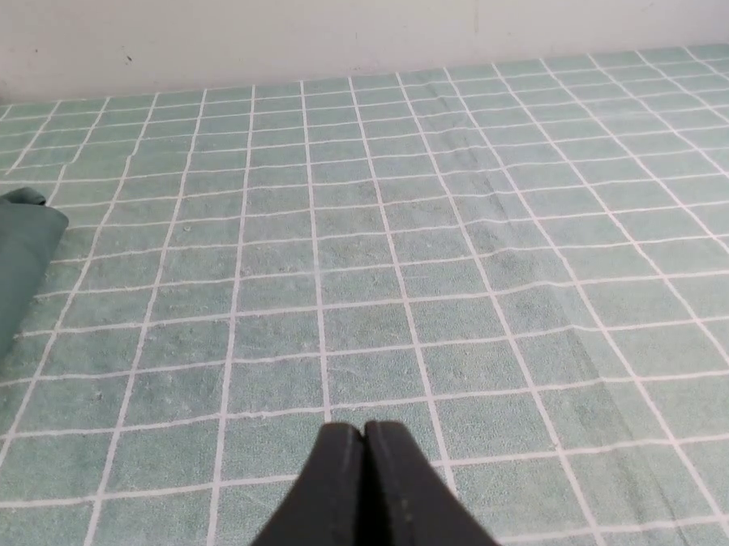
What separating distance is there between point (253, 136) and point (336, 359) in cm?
32.4

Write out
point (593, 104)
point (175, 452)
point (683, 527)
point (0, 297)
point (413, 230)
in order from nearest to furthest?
point (683, 527)
point (175, 452)
point (0, 297)
point (413, 230)
point (593, 104)

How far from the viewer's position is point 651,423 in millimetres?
329

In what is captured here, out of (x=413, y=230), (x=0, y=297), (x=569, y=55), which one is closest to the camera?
(x=0, y=297)

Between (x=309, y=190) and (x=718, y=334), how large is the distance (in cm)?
29.0

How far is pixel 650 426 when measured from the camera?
0.328 m

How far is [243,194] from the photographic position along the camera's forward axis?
542 mm

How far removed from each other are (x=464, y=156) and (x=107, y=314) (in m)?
0.304

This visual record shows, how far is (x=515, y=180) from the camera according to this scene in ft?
1.785

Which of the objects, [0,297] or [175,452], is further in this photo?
[0,297]

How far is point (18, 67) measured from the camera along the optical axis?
0.734 meters

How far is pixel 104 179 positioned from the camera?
22.64 inches

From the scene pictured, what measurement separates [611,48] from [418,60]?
0.204 m

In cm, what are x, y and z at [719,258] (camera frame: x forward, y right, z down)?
(44.2, 20.8, -0.8)

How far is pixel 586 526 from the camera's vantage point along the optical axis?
283 mm

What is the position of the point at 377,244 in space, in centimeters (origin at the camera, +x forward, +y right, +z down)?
(47.2, 0.8, -1.8)

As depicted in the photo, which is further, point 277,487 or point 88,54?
point 88,54

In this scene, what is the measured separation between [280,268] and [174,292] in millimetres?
65

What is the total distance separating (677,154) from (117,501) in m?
0.467

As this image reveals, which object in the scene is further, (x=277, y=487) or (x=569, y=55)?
(x=569, y=55)

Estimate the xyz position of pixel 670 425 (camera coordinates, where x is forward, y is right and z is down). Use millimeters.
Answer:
(328, 134, 67)

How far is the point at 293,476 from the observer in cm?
30.9

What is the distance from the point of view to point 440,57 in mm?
772
